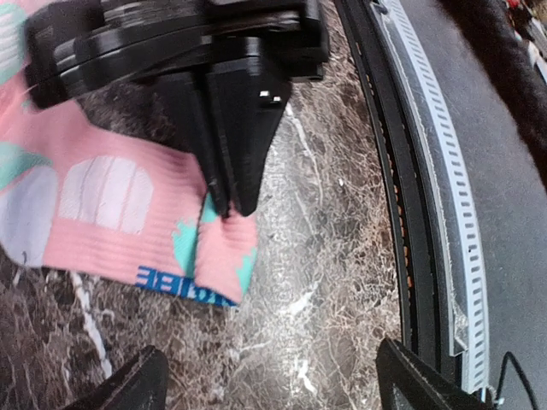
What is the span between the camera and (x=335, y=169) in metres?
0.210

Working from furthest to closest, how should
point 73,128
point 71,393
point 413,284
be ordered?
1. point 413,284
2. point 73,128
3. point 71,393

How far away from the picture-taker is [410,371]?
0.217ft

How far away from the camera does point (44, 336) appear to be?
122 mm

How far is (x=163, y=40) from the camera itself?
0.060 m

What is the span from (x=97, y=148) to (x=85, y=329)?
0.107 metres

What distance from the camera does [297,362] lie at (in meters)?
0.165

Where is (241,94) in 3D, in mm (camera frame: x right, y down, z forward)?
(-10, -47, 117)

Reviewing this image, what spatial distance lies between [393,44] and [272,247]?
27.4cm

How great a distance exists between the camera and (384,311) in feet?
0.632

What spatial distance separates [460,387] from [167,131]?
1.084 ft

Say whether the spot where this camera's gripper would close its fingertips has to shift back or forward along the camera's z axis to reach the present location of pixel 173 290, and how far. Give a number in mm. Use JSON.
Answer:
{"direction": "forward", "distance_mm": 55}

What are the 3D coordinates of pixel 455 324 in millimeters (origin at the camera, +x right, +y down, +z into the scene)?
(167, 104, 206)

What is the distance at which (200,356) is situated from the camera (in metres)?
0.149

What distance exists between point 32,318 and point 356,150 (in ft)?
0.827

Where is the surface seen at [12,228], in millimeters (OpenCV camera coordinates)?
(-148, 13, 126)

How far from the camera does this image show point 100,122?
0.539 feet

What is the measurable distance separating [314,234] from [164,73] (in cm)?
13.3

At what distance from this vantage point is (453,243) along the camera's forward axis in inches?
8.94

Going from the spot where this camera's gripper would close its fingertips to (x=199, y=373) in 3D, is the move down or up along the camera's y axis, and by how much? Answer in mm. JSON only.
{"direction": "down", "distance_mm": 42}

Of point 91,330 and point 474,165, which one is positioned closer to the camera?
point 91,330

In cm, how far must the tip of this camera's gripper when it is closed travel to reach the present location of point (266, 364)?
7.8

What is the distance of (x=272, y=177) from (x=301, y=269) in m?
0.062

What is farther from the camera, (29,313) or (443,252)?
(443,252)

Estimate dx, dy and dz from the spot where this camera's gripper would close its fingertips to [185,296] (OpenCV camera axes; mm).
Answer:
(-45, -6, 55)

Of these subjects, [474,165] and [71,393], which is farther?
[474,165]

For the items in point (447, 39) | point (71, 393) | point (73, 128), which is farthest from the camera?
point (447, 39)
